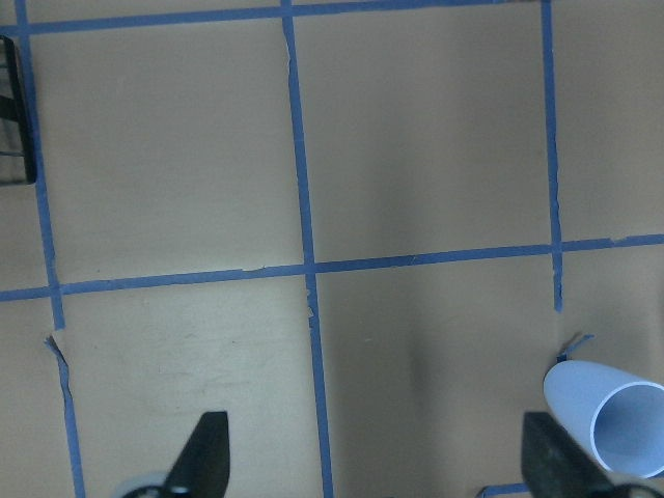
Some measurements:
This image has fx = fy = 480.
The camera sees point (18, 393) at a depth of 46 cm.
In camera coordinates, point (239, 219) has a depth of 45 cm.
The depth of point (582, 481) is 11 cm.
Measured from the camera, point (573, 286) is 47 cm away.
